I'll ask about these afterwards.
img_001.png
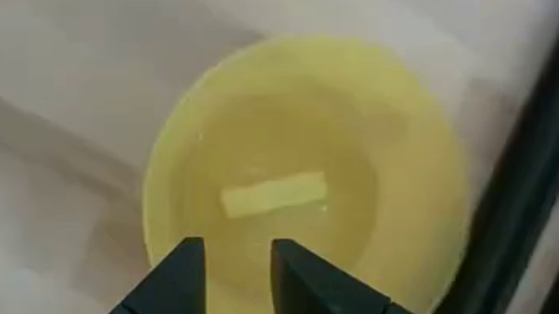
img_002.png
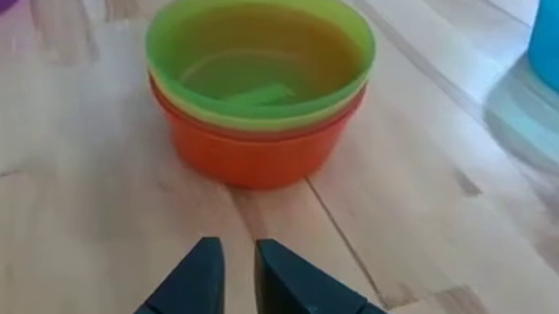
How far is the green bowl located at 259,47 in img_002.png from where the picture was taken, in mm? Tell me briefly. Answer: Its depth is about 304 mm.
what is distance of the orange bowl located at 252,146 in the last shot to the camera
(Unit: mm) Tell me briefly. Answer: Estimated at 252 mm.
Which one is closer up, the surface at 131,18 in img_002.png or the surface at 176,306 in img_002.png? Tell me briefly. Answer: It looks like the surface at 176,306 in img_002.png is nearer.
